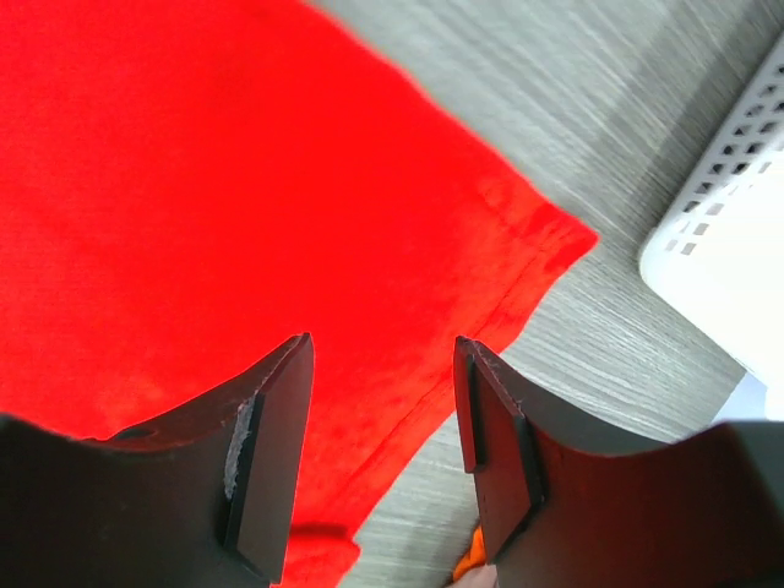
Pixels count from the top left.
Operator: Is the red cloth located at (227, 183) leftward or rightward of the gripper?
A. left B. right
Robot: A.
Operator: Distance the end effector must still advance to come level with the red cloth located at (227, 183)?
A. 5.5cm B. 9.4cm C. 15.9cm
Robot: A.
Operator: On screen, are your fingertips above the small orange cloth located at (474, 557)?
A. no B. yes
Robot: B.
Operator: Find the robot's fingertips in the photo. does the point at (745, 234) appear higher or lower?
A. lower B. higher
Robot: B.
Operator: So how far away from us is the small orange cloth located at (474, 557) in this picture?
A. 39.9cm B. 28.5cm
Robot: B.
